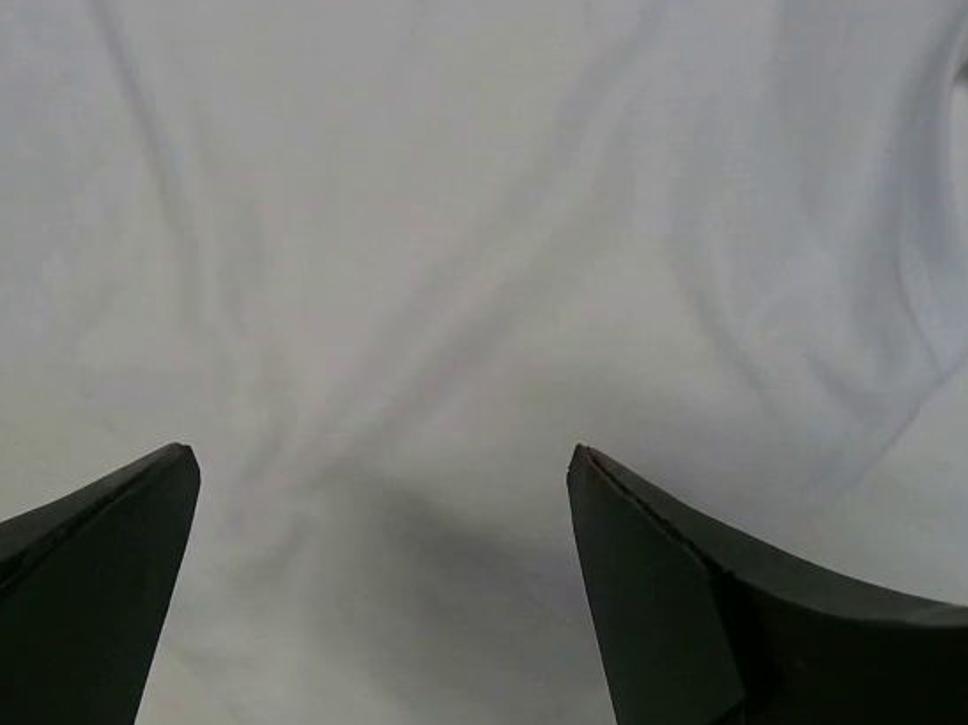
The white cloth at pixel (381, 228): nearer than 0.2 m to the end effector's fingertips? (Y/N) Answer: Y
